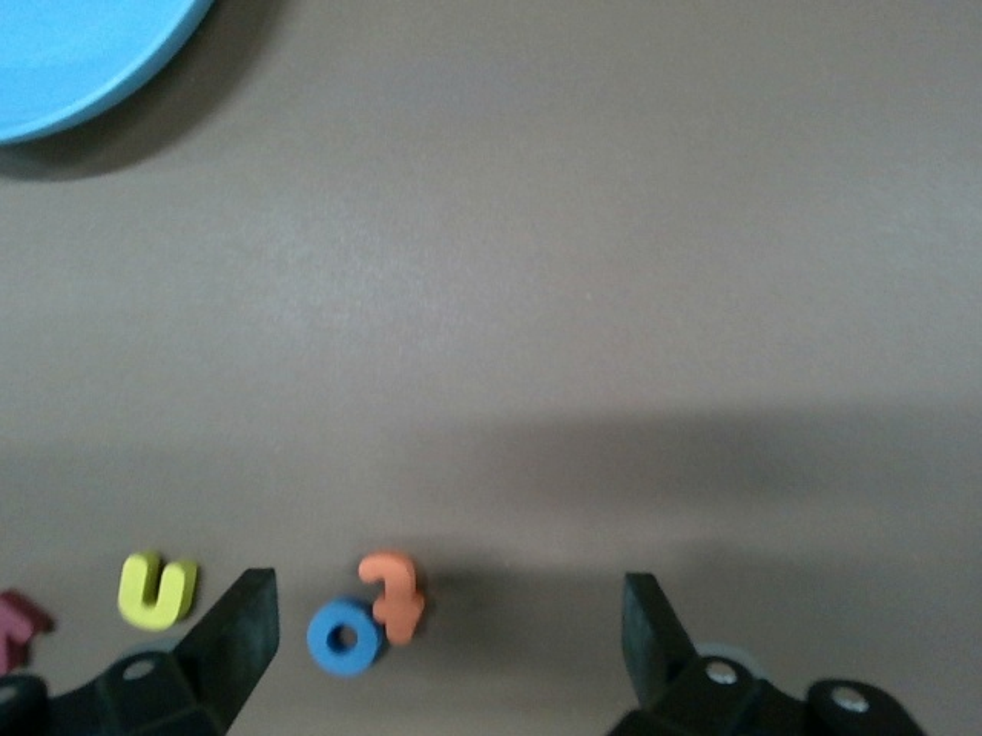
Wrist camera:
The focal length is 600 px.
Operator: What vertical correction in the tool frame aligns the tool tip with the blue plate @ (72, 54)? Use meters.
Robot: 0.163 up
Operator: How far laterally do the gripper fingers have to travel to be aligned with the blue plate @ (72, 54)? Use meters.
Robot: 0.133 to the left
Operator: How far does the arm still need to advance before the fingertips are even with the blue plate @ (72, 54)? Use meters.
Robot: 0.058
